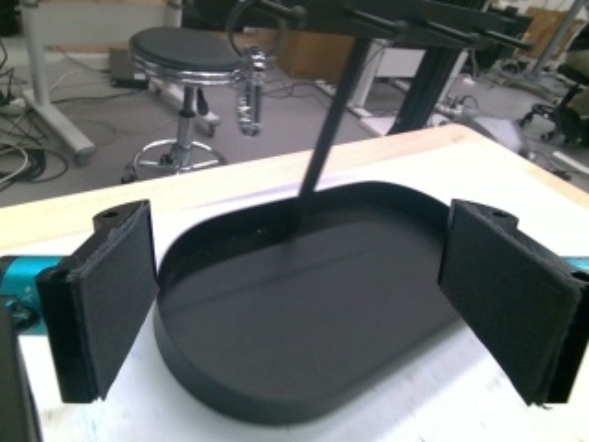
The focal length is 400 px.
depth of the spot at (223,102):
80.1 inches
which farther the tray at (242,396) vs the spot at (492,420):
the spot at (492,420)
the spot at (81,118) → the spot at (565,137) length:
113.8 inches
